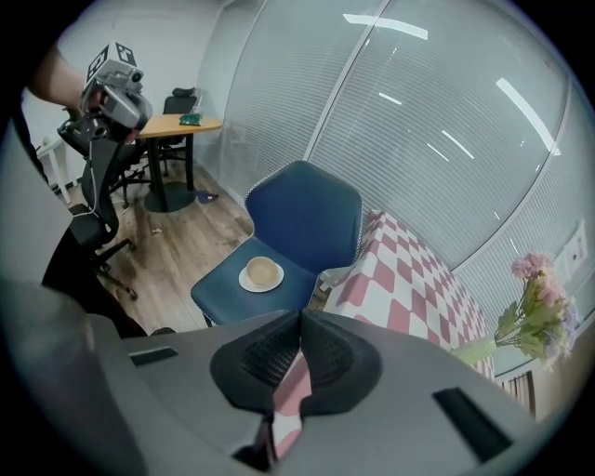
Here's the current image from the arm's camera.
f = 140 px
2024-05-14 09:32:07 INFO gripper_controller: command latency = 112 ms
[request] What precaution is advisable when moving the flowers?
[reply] Hold them gently and avoid crushing the petals.
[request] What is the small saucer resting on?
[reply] The saucer is resting on the seat of the blue chair.
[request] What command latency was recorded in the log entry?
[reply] The recorded command latency was 112 ms.
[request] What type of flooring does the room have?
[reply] The room has a wood-look floor.
[request] how about the seat at [232, 293], is it farther than 40 inches from the camera
Return JSON.
[reply] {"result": false}
[request] So how far away from us is the plate at [259, 287] in this picture? Report lengths in inches. Return JSON.
[reply] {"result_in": 20.1}
